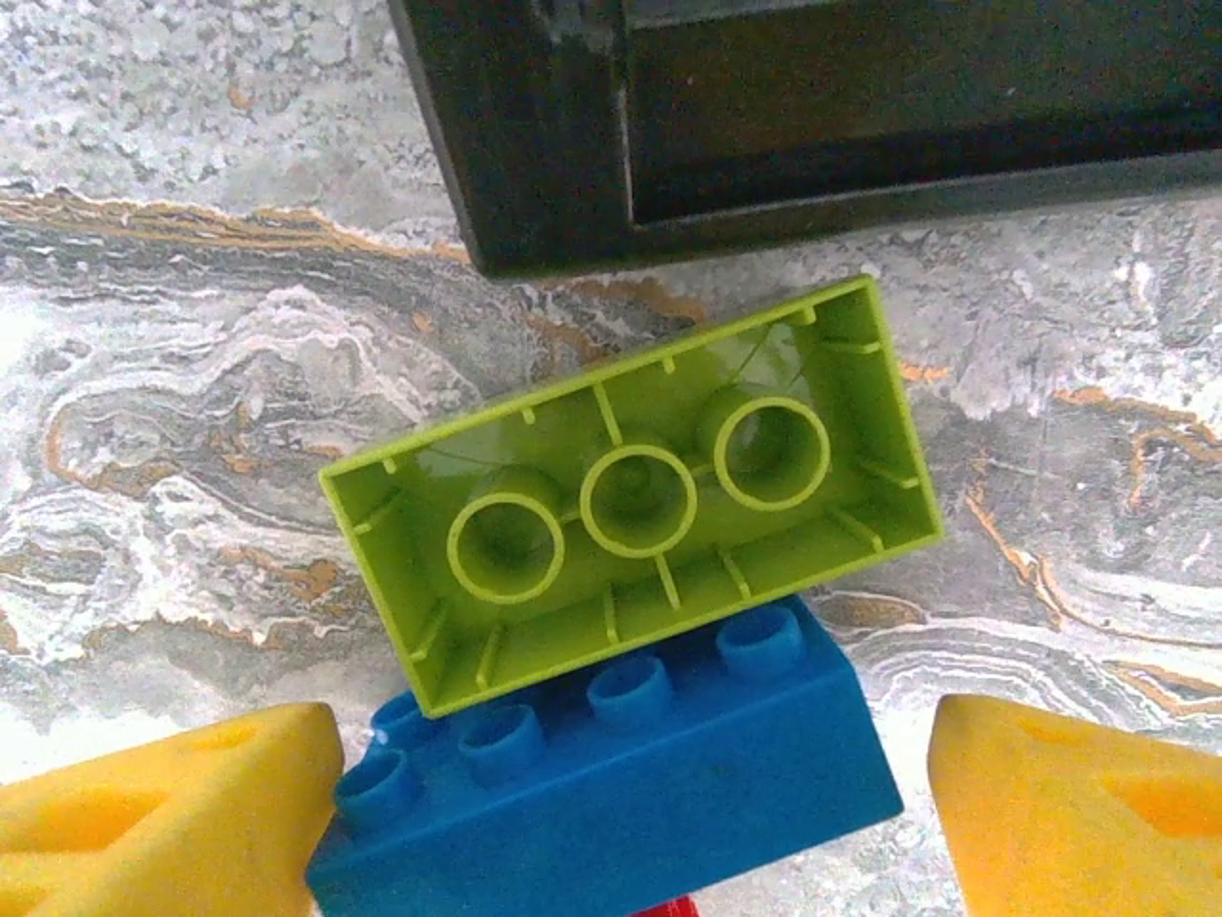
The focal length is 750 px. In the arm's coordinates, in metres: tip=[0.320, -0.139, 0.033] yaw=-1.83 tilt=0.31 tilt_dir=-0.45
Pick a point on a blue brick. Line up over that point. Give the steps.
Blue brick: pixel (642, 778)
Spot straight below the gripper: (630, 741)
Offset right in the picture ≈ 0.000 m
Offset up in the picture ≈ 0.003 m
Picture right, in the arm's axes = (cos(yaw), sin(yaw)) = (cos(-1.83), sin(-1.83)) = (-0.256, -0.967)
Picture up, in the arm's axes = (-sin(yaw), cos(yaw)) = (0.967, -0.256)
Move = offset right · picture right + offset up · picture up = 0.000 · (-0.256, -0.967) + 0.003 · (0.967, -0.256) = (0.003, -0.001) m
New position = tip + move = (0.320, -0.139) + (0.003, -0.001) = (0.323, -0.140) m
Distance to move = √(0.003² + (-0.001)²) = 0.003 m
Already lined up (within 0.02 m)? 0.003 < 0.02, so yes
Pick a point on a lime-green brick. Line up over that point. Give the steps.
Lime-green brick: pixel (625, 491)
Spot straight below the gripper: (630, 741)
Offset right in the picture ≈ 0.000 m
Offset up in the picture ≈ 0.031 m
Picture right, in the arm's axes = (cos(yaw), sin(yaw)) = (cos(-1.83), sin(-1.83)) = (-0.256, -0.967)
Picture up, in the arm's axes = (-sin(yaw), cos(yaw)) = (0.967, -0.256)
Move = offset right · picture right + offset up · picture up = 0.000 · (-0.256, -0.967) + 0.031 · (0.967, -0.256) = (0.030, -0.008) m
New position = tip + move = (0.320, -0.139) + (0.030, -0.008) = (0.350, -0.147) m
Distance to move = √(0.030² + (-0.008)²) = 0.031 m
Already lined up (within 0.02 m)? 0.031 ≥ 0.02, so no
